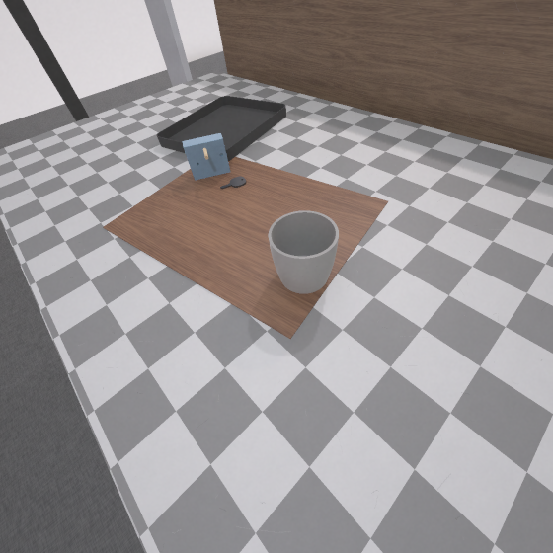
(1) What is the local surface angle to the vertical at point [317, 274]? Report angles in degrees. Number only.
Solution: 5
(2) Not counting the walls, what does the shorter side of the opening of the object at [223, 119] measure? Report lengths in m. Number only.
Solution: 0.193
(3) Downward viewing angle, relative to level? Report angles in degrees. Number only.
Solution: 50
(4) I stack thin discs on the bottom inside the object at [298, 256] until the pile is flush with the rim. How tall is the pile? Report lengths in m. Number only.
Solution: 0.064
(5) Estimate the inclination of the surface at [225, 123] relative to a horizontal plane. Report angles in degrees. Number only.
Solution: 0
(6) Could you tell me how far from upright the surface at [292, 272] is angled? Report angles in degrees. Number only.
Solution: 4
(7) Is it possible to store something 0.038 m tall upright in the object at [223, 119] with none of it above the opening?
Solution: no
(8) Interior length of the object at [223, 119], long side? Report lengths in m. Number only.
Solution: 0.240
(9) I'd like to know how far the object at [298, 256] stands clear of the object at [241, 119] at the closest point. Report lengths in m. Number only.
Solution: 0.291
